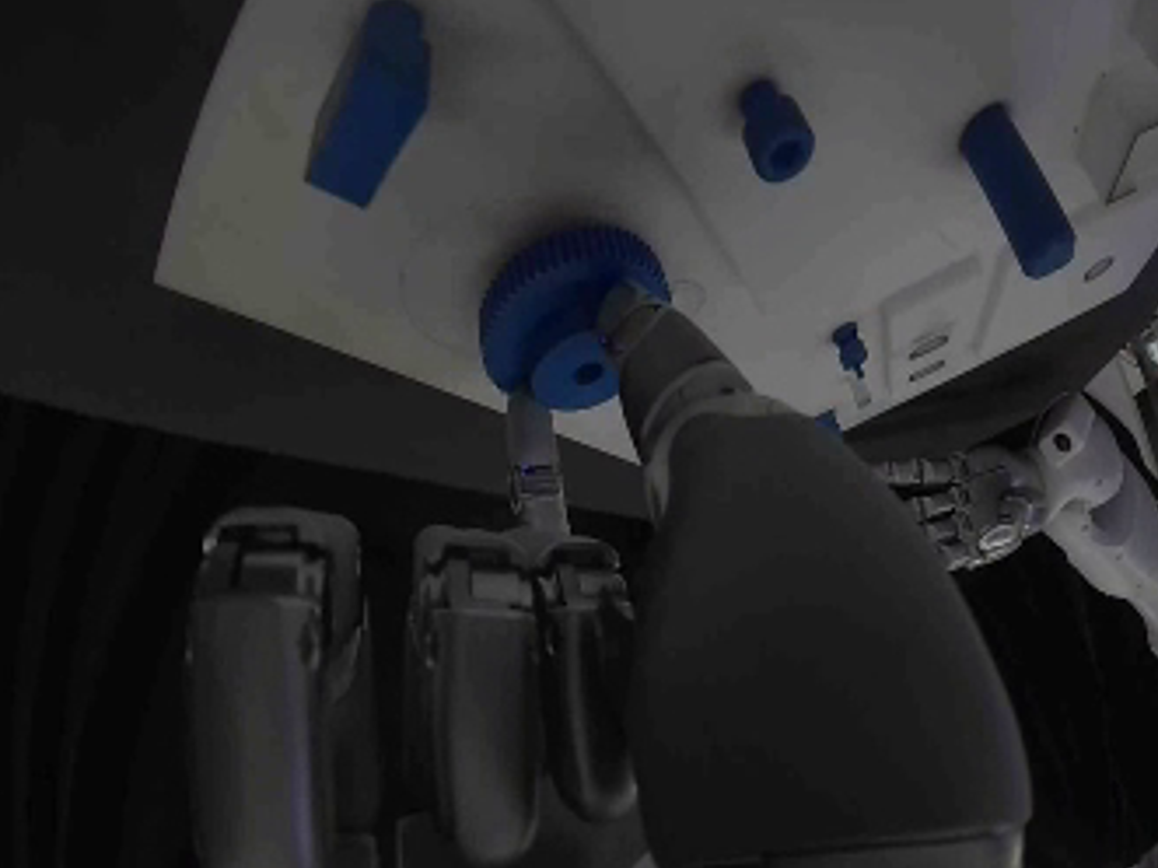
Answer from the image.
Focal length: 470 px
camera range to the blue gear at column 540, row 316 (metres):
0.13
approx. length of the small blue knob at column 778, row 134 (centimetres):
2
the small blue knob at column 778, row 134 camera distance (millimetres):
79
